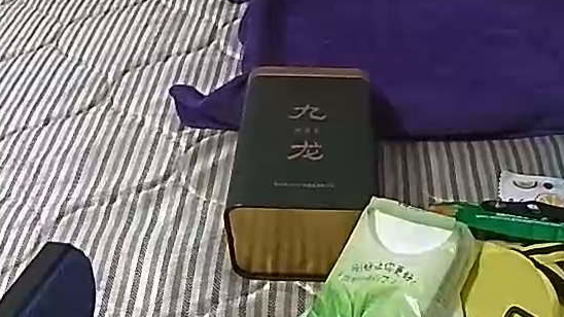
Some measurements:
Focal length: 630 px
From this camera angle, which side of the green tissue pack at pixel 386,286 should you search to find the yellow pouch at pixel 540,296: left or right?
right
Hit the purple towel at pixel 443,55 sideways toward the farthest side edge of the frame. Which way is that, left or right?
left
To grab the purple towel at pixel 443,55, should the gripper move toward the right or left side of the image?
right
Which way should the gripper drift, left or right, to steer clear of the yellow pouch at pixel 540,296?
left
